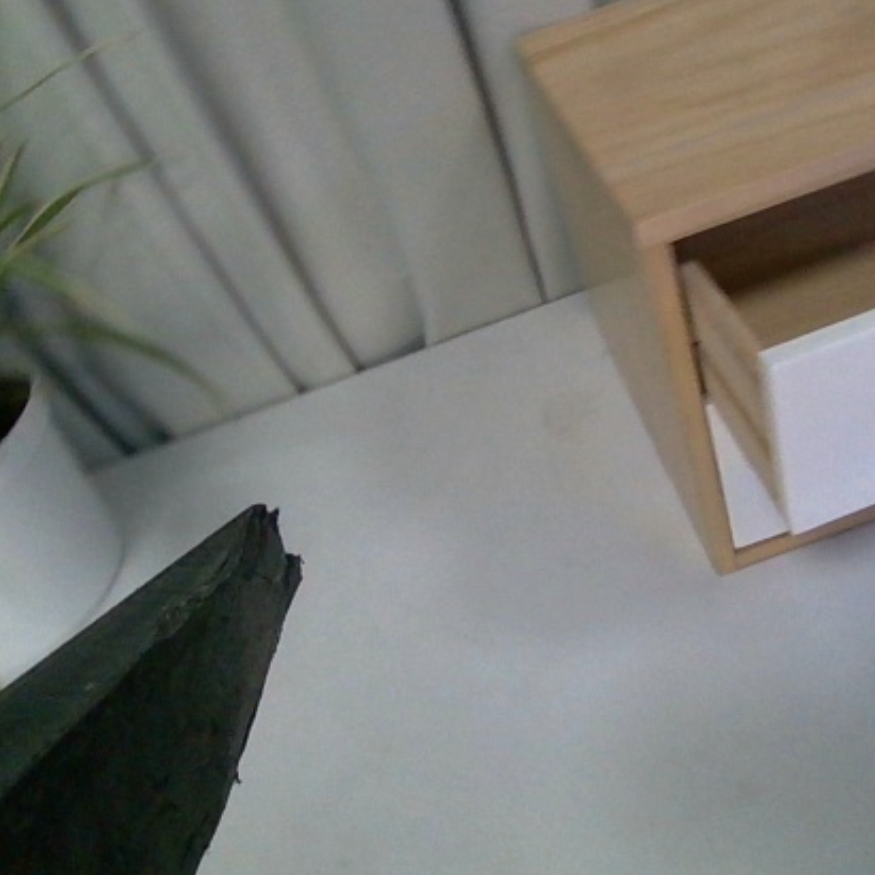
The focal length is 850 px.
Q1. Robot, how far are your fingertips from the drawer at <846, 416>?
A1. 17.6 cm

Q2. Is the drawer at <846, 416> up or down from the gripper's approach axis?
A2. down

